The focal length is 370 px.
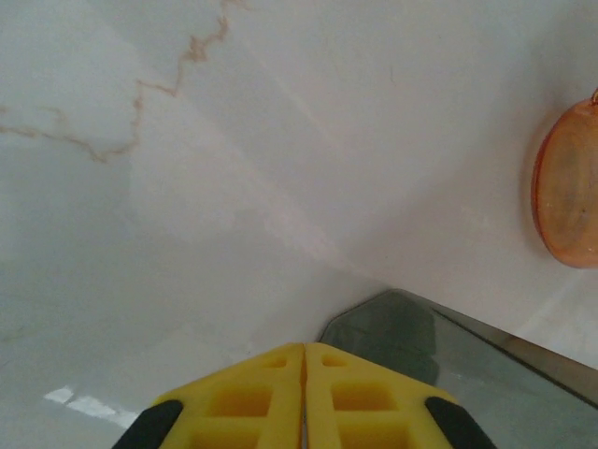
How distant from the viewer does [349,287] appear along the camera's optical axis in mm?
155

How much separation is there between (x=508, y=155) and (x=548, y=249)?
67mm

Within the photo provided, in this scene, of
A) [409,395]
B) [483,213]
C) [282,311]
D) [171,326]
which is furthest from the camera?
[483,213]

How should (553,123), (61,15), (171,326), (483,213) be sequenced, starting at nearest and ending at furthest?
(61,15) → (171,326) → (483,213) → (553,123)

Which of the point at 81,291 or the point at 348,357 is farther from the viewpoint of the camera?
the point at 81,291

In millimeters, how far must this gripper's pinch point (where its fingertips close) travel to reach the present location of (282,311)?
47

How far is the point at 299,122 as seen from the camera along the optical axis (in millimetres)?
134

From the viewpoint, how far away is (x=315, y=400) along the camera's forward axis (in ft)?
0.208

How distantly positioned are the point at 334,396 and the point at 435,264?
13.0cm

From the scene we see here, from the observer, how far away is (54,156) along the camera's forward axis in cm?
9.7

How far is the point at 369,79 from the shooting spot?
0.486ft

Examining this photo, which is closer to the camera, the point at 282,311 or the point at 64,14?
the point at 64,14

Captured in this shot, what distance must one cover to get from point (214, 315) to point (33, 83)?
0.277ft

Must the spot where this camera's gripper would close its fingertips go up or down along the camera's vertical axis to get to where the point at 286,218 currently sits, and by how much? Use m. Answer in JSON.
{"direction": "up", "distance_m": 0.037}

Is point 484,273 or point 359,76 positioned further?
point 484,273

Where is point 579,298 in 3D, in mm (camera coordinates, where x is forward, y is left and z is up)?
(273, -211, -56)

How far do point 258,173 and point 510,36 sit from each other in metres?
0.163

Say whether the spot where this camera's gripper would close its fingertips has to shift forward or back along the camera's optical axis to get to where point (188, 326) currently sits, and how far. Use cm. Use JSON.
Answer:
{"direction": "forward", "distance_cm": 2.8}

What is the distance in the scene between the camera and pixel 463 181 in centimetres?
18.6

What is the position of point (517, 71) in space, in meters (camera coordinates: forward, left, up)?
(0.198, -0.119, 0.083)

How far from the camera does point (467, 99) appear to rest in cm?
18.0

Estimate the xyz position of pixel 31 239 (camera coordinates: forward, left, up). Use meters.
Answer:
(0.097, 0.071, -0.004)

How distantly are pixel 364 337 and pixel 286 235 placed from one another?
5.0 centimetres

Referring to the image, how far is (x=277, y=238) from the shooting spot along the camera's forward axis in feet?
0.443

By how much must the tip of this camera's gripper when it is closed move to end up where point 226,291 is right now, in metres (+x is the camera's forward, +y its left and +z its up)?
(0.033, 0.027, 0.012)

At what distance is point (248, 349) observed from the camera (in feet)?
0.439
